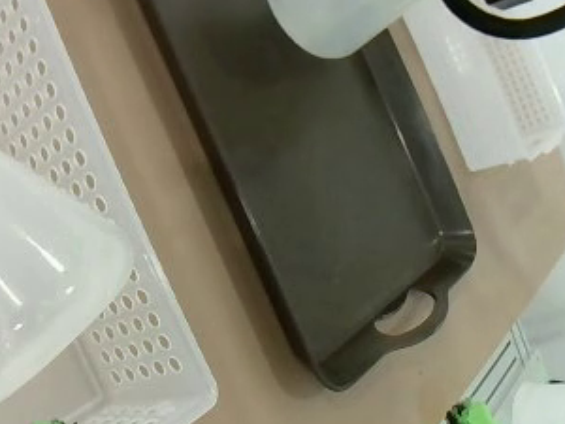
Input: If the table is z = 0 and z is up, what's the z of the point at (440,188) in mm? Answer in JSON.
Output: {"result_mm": 18}
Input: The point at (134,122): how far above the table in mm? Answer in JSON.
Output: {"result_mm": 0}
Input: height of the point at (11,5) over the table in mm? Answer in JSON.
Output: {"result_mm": 58}
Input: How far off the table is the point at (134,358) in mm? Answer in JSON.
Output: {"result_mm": 38}
